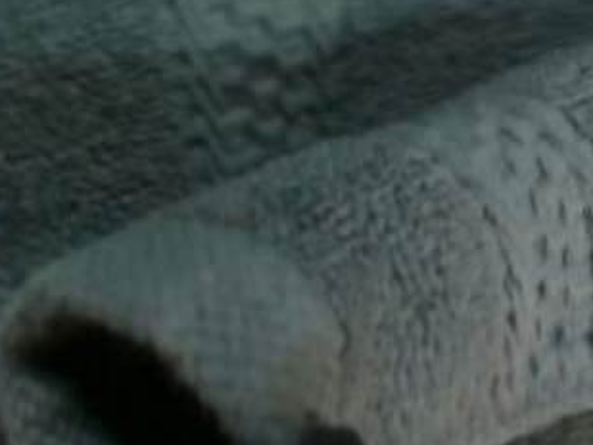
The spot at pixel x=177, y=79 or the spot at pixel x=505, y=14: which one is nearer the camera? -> the spot at pixel x=177, y=79
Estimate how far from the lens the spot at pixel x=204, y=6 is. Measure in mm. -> 122 millimeters
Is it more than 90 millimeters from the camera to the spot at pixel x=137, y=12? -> yes
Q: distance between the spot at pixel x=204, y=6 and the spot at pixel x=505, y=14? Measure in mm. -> 45 millimeters
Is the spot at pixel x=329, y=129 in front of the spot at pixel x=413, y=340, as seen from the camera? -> no
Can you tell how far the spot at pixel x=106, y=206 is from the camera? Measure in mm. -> 119 millimeters
